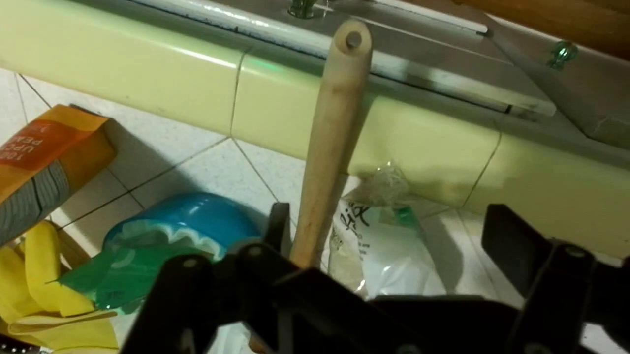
- I'd like the distance from the camera to the spot at 221,161. No need to be exact.
- 10in
- which one closer to camera, the tan wooden spoon @ 328,142 or the blue bowl @ 201,217?
- The tan wooden spoon
- Compute the depth of the spot at 172,14 in camera coordinates. No need to be exact.
- 9in
- Can you tell how far the spot at 216,246 is from the camera? No need to be exact.
- 9in
- does the camera sit more than 5.5in from the spot at 505,185
Answer yes or no.
- Yes
- Give me the range from the camera to the spot at 142,317. No need to be exact.
- 3in
